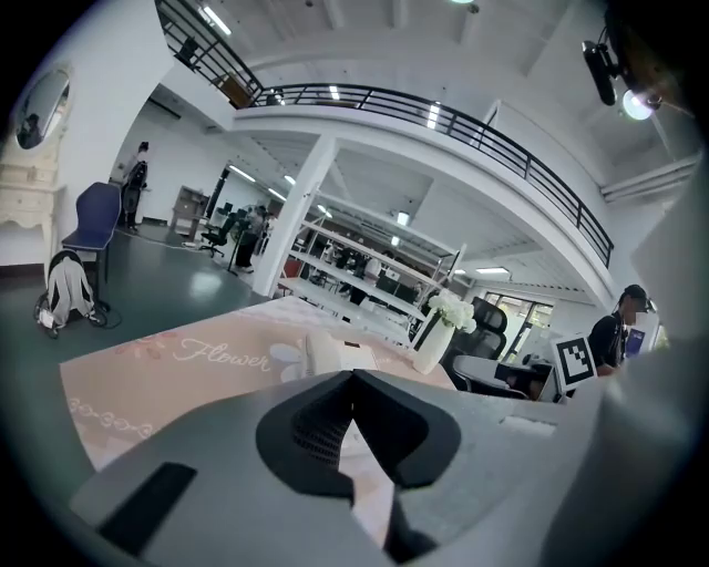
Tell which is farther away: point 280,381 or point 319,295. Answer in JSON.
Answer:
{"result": "point 319,295"}
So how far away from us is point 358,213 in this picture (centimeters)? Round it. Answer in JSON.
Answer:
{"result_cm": 211}
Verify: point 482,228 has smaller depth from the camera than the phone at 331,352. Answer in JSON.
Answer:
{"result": false}
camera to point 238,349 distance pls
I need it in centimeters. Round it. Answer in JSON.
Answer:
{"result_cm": 27}
